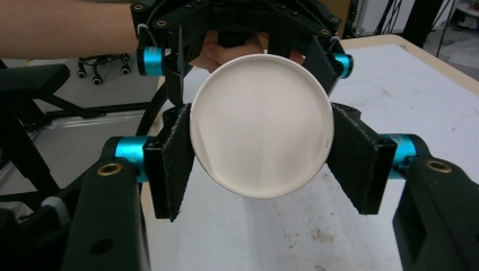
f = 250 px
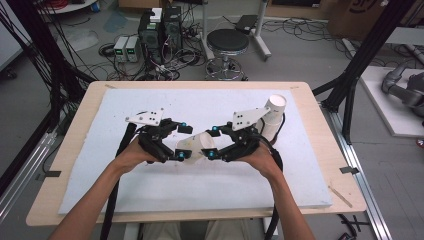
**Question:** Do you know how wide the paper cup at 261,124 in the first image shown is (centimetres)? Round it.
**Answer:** 6 cm

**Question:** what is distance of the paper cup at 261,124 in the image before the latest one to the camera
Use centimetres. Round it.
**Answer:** 10 cm

